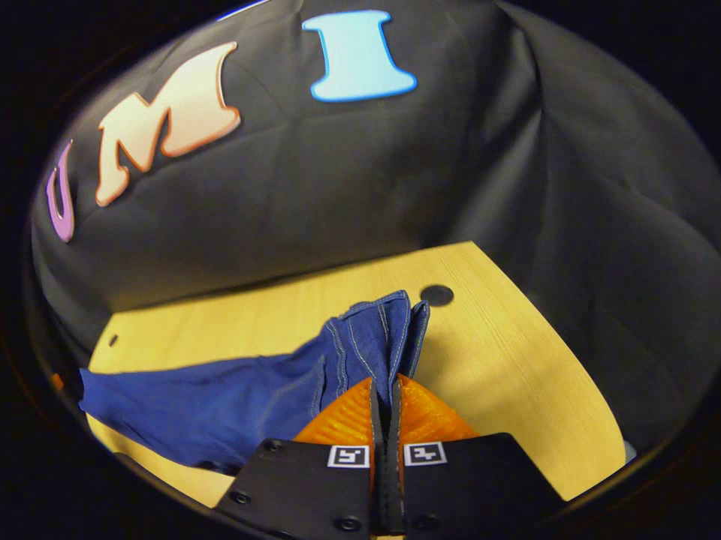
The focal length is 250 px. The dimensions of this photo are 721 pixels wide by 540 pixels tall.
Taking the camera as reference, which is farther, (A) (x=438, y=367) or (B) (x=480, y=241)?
(B) (x=480, y=241)

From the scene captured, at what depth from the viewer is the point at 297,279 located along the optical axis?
1.466 ft

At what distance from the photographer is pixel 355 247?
42.2 cm

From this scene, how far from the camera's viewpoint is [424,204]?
1.317ft

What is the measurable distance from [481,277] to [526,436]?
11.38 inches

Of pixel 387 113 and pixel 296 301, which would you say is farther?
pixel 296 301

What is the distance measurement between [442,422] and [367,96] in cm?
41.4

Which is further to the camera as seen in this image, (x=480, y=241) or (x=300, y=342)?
(x=480, y=241)

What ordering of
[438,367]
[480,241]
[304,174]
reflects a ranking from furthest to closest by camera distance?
[480,241], [304,174], [438,367]

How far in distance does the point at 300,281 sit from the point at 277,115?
0.329 m

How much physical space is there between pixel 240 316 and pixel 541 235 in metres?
0.654

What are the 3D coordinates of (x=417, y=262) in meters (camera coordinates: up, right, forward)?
(0.017, 0.103, 0.429)

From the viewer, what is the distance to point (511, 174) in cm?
37.8

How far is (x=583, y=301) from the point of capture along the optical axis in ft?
1.184

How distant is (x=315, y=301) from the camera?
1.271ft

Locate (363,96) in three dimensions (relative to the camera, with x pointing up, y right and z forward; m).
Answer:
(0.291, -0.006, 0.267)

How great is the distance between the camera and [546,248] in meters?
0.432

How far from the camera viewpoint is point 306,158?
1.055 ft

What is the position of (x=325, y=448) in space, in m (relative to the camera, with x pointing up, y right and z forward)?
(-0.070, -0.015, 0.061)

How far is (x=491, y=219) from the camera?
431 mm

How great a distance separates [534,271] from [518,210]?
0.183 meters

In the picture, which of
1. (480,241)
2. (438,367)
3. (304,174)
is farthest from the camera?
(480,241)

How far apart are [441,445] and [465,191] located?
44.5 cm
